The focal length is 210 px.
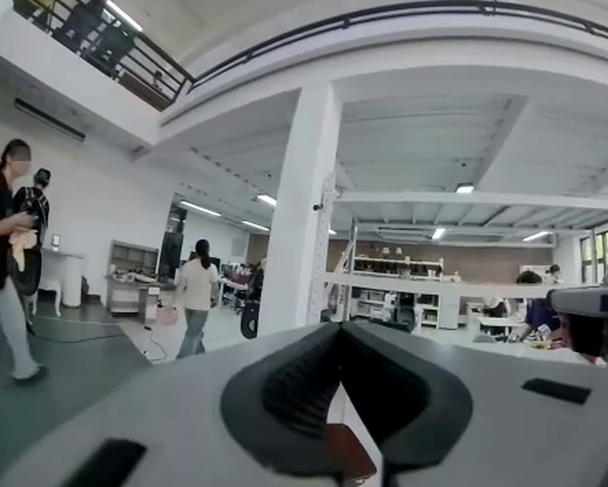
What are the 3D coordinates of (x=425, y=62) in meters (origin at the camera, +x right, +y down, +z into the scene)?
(0.687, -1.066, 0.806)

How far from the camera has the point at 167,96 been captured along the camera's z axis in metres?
2.441

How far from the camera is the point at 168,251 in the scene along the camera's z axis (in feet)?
13.729

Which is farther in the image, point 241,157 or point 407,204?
point 241,157

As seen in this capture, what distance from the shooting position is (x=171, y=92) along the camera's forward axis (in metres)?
2.575

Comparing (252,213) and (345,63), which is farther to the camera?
(252,213)

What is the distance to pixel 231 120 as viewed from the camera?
1.698 meters

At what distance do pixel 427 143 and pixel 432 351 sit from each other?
2484 mm

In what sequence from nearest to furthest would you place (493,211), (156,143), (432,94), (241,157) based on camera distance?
(493,211)
(432,94)
(156,143)
(241,157)

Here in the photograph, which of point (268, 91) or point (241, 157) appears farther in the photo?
point (241, 157)

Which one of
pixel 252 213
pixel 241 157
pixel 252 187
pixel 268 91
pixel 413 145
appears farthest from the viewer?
pixel 252 213

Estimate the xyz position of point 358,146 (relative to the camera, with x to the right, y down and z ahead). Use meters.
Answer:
(0.633, -1.165, 2.239)

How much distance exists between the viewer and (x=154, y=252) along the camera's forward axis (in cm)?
370.3

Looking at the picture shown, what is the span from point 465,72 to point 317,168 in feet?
3.605

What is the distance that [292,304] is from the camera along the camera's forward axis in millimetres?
977

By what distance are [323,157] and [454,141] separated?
1.686 meters

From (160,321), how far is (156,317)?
0.107 m

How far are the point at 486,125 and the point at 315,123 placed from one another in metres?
1.698

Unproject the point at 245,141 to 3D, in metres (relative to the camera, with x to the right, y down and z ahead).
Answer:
(-0.785, -1.296, 2.456)

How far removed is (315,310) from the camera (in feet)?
3.422

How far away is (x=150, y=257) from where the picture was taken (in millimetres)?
3630

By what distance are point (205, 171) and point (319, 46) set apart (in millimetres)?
2906

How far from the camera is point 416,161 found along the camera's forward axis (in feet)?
7.372
